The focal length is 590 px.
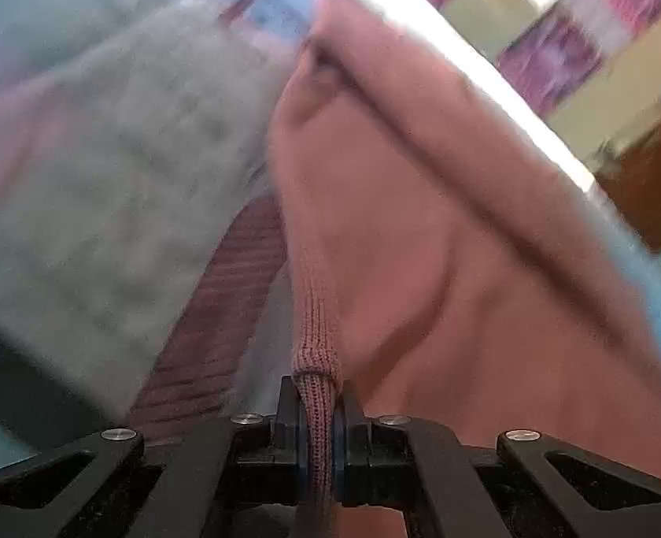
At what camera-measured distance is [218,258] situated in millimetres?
201

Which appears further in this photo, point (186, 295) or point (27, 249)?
point (186, 295)

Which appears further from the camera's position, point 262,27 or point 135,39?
point 262,27

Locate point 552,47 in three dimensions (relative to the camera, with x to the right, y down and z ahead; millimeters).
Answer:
(1050, -1037, 2522)

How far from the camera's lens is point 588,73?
8.403ft

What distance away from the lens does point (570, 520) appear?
0.07 meters

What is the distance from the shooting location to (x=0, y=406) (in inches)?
4.79

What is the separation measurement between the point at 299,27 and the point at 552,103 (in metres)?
2.64

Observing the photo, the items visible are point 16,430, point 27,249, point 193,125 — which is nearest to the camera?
point 16,430

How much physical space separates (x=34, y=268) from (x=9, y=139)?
0.159ft

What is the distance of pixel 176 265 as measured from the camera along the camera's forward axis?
7.38 inches

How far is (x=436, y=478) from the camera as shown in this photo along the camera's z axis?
8.2 centimetres

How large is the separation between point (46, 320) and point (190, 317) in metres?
0.05

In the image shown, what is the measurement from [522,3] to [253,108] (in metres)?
2.59

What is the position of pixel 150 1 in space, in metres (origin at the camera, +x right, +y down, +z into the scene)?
(-0.092, -0.136, 0.271)

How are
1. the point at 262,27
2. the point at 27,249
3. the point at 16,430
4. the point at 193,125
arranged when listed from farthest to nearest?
the point at 262,27, the point at 193,125, the point at 27,249, the point at 16,430

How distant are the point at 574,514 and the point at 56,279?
0.459 feet

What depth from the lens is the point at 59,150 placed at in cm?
17.9

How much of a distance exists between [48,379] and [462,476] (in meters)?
0.10

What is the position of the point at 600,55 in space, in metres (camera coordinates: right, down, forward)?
(1.296, -1.013, 2.499)

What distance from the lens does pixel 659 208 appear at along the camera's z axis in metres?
3.33

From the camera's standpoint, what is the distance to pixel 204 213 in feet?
0.69

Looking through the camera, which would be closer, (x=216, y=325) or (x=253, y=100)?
(x=216, y=325)
